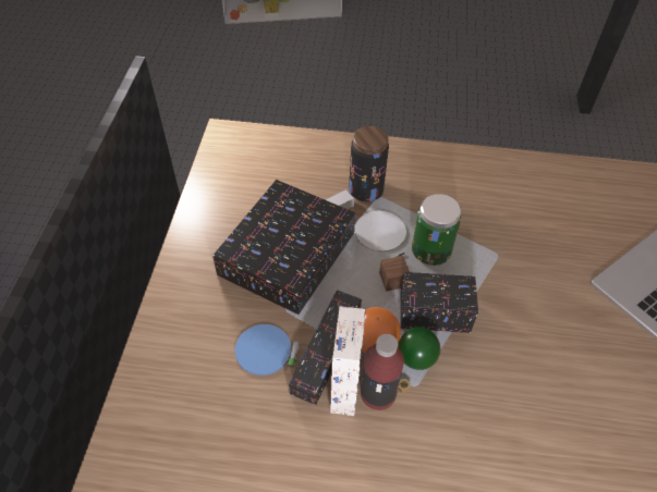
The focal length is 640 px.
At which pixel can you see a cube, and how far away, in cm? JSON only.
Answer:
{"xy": [392, 272], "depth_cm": 112.7}

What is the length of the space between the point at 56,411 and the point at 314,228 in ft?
1.83

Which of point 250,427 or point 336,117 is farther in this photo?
point 336,117

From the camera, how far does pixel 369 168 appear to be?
3.944 feet

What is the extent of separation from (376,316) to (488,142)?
1551mm

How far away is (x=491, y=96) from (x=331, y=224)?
1647 millimetres

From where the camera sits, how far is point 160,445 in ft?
3.20

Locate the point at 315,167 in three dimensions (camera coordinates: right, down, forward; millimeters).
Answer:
(-28, -167, 1346)

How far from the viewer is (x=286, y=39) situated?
2.78 metres

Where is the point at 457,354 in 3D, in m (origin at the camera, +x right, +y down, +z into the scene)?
(0.218, 0.184, 1.078)

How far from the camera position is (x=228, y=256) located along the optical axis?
1.12 m

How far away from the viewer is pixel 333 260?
3.883 ft

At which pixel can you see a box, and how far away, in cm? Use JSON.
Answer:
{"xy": [284, 245], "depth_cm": 113.6}

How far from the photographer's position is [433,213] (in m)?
1.10

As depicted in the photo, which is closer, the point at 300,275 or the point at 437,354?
the point at 437,354

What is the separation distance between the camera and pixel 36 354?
3.384ft

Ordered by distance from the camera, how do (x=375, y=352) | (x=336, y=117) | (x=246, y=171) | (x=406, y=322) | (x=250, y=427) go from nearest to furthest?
(x=375, y=352) → (x=250, y=427) → (x=406, y=322) → (x=246, y=171) → (x=336, y=117)

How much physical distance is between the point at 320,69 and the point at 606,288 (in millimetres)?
1800

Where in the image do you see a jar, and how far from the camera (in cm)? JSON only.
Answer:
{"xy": [368, 163], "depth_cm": 119.3}

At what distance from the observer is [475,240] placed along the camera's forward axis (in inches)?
48.44
